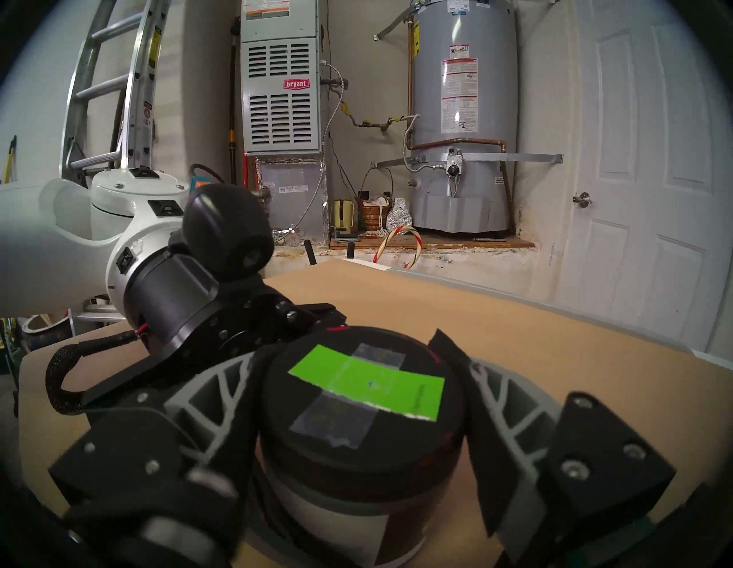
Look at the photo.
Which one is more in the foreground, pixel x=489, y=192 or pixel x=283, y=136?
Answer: Pixel x=283, y=136
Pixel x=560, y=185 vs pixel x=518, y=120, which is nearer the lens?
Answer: Pixel x=560, y=185
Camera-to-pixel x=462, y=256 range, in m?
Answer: 1.42 m
